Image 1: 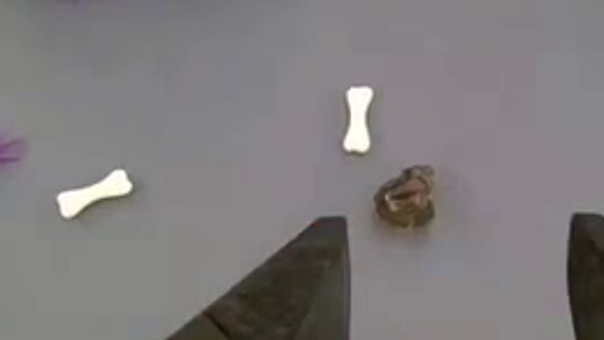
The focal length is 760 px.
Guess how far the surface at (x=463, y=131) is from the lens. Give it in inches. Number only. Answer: 10.7
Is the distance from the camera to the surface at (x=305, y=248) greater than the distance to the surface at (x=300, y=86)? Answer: no
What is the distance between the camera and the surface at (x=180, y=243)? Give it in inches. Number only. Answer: 10.5
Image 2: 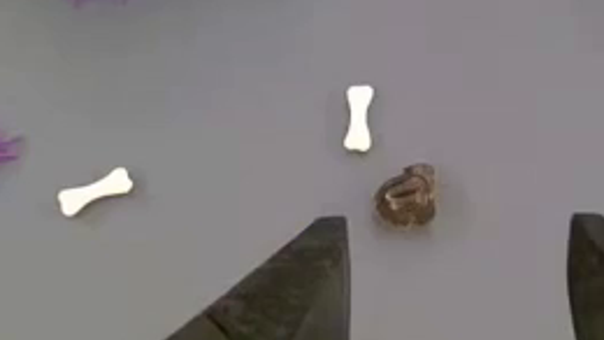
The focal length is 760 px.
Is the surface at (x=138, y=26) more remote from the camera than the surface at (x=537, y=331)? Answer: yes
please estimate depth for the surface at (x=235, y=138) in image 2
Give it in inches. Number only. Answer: 10.9
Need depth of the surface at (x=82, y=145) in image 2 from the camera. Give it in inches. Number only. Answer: 11.1
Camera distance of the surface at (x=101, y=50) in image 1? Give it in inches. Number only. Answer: 11.5
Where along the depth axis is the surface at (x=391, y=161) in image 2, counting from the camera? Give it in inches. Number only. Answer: 10.7
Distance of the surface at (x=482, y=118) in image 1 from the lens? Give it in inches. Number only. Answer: 10.8
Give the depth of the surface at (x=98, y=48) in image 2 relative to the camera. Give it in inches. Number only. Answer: 11.5
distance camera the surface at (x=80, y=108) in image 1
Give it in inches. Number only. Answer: 11.3
